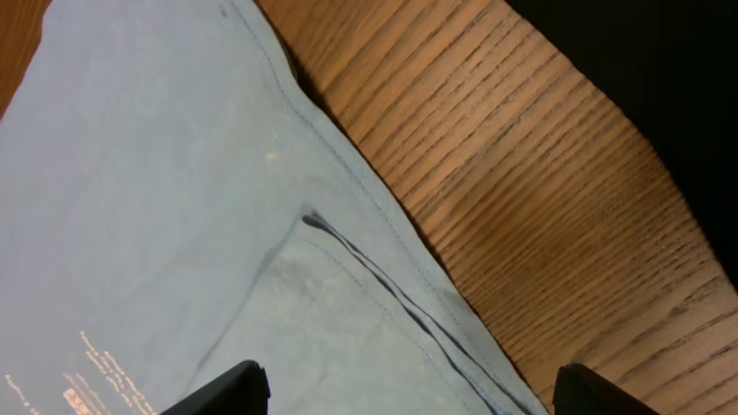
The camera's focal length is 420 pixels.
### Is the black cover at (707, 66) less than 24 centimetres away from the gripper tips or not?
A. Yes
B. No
A.

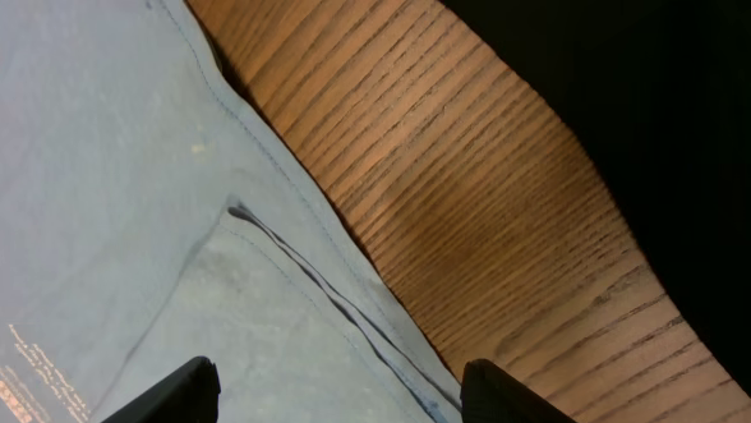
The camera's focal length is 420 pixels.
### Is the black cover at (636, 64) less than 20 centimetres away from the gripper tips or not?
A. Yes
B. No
A.

